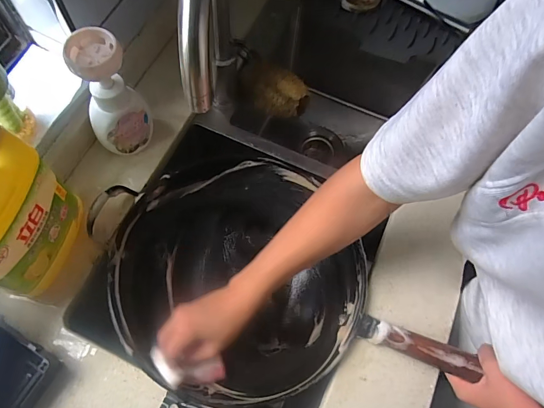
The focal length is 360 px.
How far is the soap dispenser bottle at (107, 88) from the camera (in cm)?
49.5
